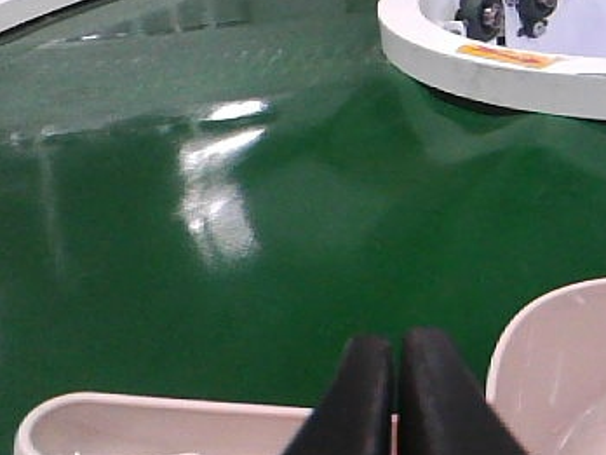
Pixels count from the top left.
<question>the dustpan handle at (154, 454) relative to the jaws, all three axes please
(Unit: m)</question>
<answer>left 0.063; down 0.081; forward 0.087</answer>
